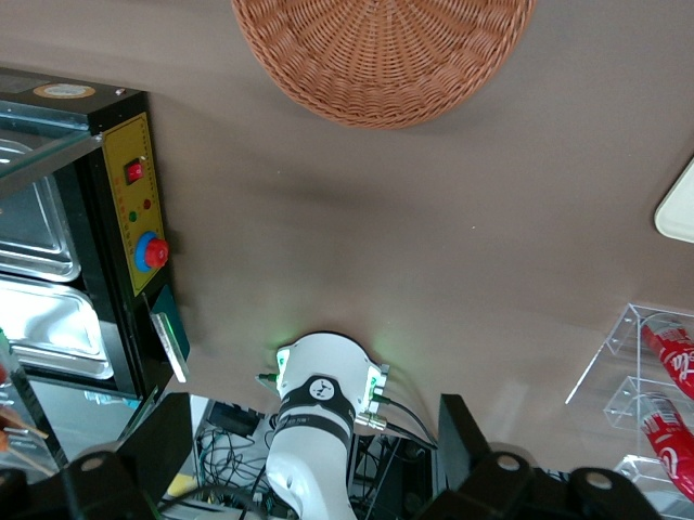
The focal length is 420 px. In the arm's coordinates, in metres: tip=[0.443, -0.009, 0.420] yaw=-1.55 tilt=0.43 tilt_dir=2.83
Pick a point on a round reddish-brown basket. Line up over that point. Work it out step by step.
Round reddish-brown basket: at (372, 64)
Going straight down, the gripper lands at: (387, 124)
Offset right in the picture ≈ -0.019 m
Offset up in the picture ≈ 0.069 m
Picture right, in the arm's axes = (cos(yaw), sin(yaw)) = (cos(-1.55), sin(-1.55)) = (0.021, -1.000)
Picture up, in the arm's axes = (-sin(yaw), cos(yaw)) = (1.000, 0.021)
Move = offset right × picture right + offset up × picture up = -0.019 × (0.021, -1.000) + 0.069 × (1.000, 0.021) = (0.069, 0.020) m
Goal = tip + move = (0.443, -0.009) + (0.069, 0.020) = (0.512, 0.011) m
Length of the move = √(0.069² + 0.020²) = 0.072 m
Lined up already (within 0.02 m)? 0.072 ≥ 0.02, so no
